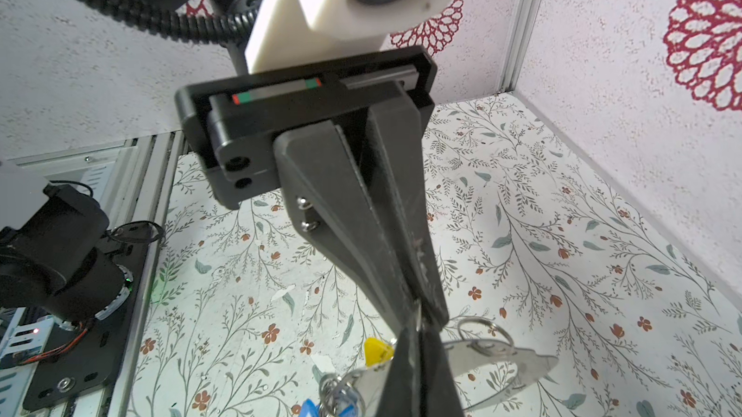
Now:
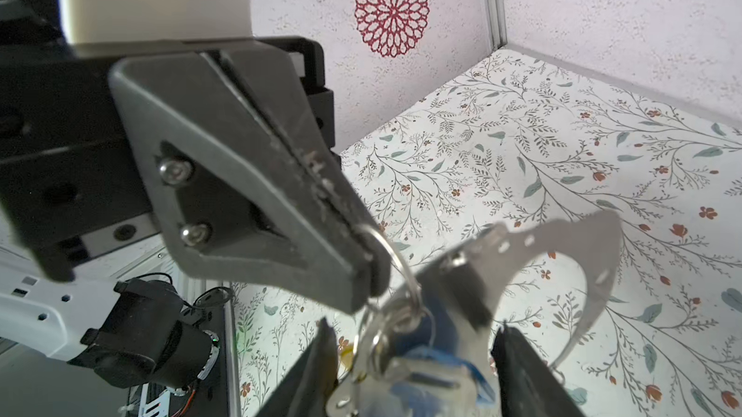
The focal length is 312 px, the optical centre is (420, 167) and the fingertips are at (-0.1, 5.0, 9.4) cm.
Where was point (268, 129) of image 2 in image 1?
[378, 220]
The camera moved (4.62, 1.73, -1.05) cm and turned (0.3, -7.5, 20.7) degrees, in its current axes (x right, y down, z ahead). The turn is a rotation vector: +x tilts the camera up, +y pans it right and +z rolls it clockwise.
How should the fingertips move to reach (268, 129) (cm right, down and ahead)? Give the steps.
Match in image 1: (378, 220)
Lens distortion: small
Without the rotation = (378, 220) rotated by (-0.3, 7.5, -20.7) degrees = (440, 225)
Parallax in x = 440 - 268 = 172 px
Pixels from centre = 440 - 420 = 20 px
Depth = (focal length * move right - pixels from centre * move ahead) / parallax = (312 * 4.62 - 20 * (-1.05)) / 172 = (1441.44 - (-21)) / 172 = 1462.44 / 172 = 8.5 cm
Right of the camera = (x - centre x) * depth / focal length = (268 - 420) * 8.5 / 312 = -4.1 cm
Down from the camera = (y - centre y) * depth / focal length = (129 - 167) * 8.5 / 312 = -1.0 cm
Offset = (right, down, depth) - fingertips = (-4.1, -1.0, 8.5) - (-0.1, 5.0, 9.4) = (-4.0, -6.0, -0.9) cm
Is that point where the fingertips would close? no
